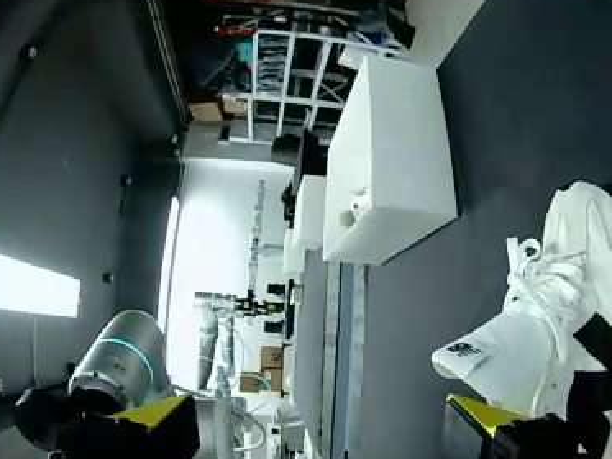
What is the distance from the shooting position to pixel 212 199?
16.602ft

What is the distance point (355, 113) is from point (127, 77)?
4125 millimetres

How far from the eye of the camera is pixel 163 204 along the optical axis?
15.993ft

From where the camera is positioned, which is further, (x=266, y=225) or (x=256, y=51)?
(x=266, y=225)

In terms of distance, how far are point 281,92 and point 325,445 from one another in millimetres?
3720

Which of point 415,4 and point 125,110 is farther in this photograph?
point 125,110

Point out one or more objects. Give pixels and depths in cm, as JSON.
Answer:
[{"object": "white box", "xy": [396, 159], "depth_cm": 49.2}, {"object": "shoe", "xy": [568, 317], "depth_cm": 17.6}]

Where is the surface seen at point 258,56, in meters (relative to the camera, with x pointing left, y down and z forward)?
(0.512, -1.850, 3.317)

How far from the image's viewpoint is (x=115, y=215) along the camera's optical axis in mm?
4476

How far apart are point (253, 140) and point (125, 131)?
1938mm

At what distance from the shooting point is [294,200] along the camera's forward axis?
4.33m

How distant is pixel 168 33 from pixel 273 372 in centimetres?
461.9

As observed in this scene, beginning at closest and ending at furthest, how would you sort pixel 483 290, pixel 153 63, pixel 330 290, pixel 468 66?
pixel 483 290 → pixel 468 66 → pixel 330 290 → pixel 153 63

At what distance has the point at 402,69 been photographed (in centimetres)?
56.4

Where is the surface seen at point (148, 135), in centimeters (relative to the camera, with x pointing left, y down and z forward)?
(246.2, -154.2, 490.0)

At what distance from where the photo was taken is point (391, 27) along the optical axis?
2.77 metres

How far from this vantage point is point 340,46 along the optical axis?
3.43 meters

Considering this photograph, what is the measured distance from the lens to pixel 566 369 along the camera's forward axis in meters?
0.16
